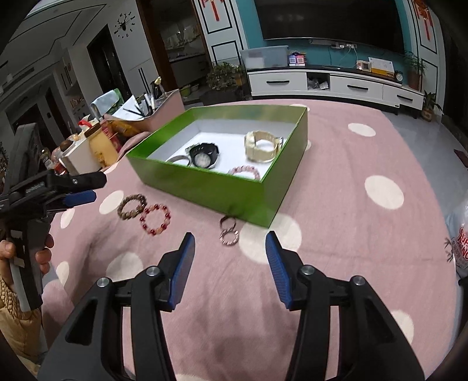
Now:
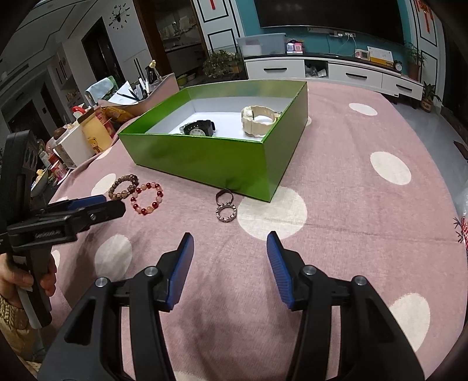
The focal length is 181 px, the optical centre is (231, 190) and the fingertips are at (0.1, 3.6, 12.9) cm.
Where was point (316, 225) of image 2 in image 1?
[309, 250]
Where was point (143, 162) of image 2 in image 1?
[150, 183]
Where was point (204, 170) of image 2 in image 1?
[208, 195]
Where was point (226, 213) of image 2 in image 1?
[229, 238]
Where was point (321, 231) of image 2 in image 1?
[312, 256]
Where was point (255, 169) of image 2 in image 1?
[256, 196]
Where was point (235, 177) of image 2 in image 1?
[238, 204]
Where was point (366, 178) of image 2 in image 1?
[360, 204]
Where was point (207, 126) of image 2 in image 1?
[211, 149]
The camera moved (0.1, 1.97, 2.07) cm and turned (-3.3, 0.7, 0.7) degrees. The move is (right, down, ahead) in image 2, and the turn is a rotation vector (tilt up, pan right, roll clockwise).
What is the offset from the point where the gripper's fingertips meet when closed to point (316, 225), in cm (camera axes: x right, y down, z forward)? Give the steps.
In image 1: (309, 250)
Lens distortion: too large to triangulate
Depth by eye ≈ 15.7 cm
Right of the camera ≈ 8.2 cm
Down from the camera ≈ 3.3 cm
From the fingertips = (right, down, depth) - fingertips = (8.2, 3.3, 15.7) - (0.1, 3.6, 12.9) = (8.1, -0.3, 2.8) cm
Between the fingers? no
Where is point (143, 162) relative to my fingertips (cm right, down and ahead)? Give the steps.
In image 1: (150, 183)
Lens distortion: too large to triangulate
Depth by eye ≈ 28.7 cm
Right of the camera ≈ -15.5 cm
Down from the camera ≈ -4.8 cm
From the fingertips = (right, down, depth) - fingertips = (-15.5, -4.8, 28.7) - (0.1, 3.6, 12.9) = (-15.6, -8.4, 15.8) cm
Between the fingers? no
